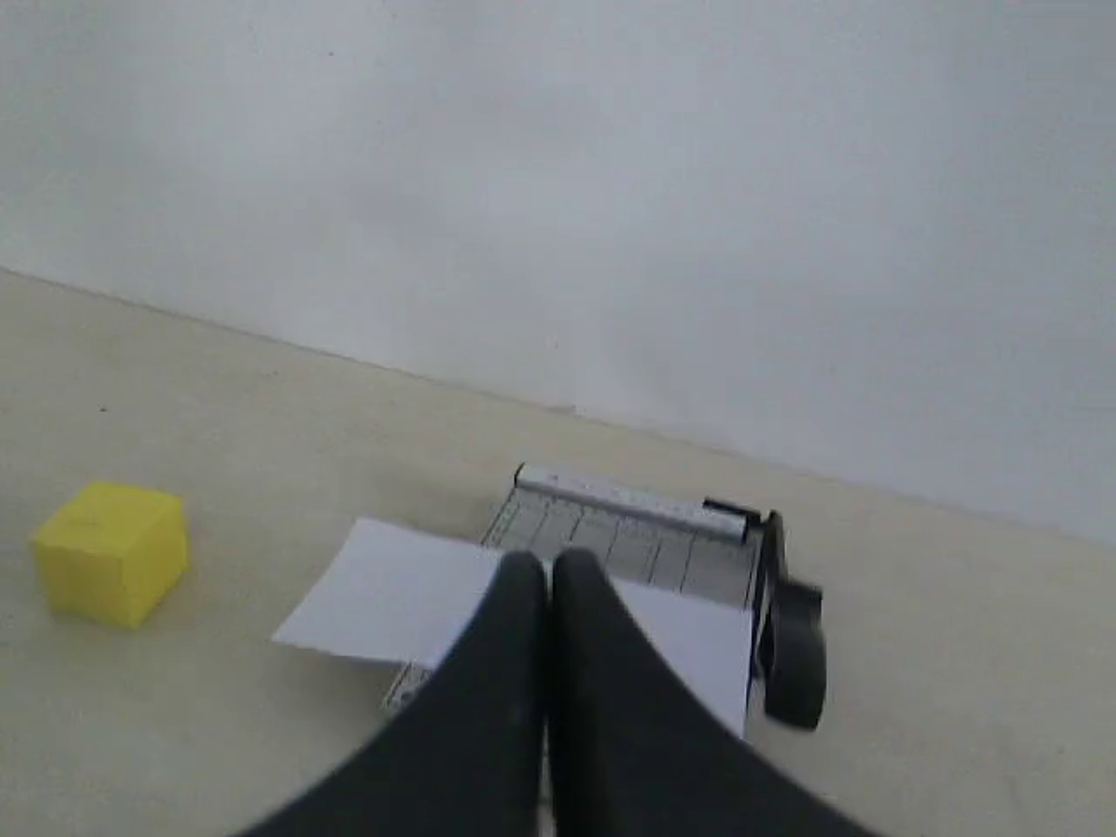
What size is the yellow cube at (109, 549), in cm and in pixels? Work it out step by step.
Real size ≈ 8.2 cm
Endpoints: (96, 618), (123, 485)
Size in pixels = √((123 − 96)² + (618 − 485)²) = 136 px
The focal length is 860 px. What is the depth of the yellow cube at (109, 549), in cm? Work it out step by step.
Distance = focal length × real size ÷ size in pixels = 860 × 8.2 ÷ 136 = 51.9 cm
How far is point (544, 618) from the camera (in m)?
0.10
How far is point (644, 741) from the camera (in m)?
0.07
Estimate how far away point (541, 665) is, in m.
0.09
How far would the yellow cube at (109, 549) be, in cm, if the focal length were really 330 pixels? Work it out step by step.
Distance = focal length × real size ÷ size in pixels = 330 × 8.2 ÷ 136 = 19.9 cm
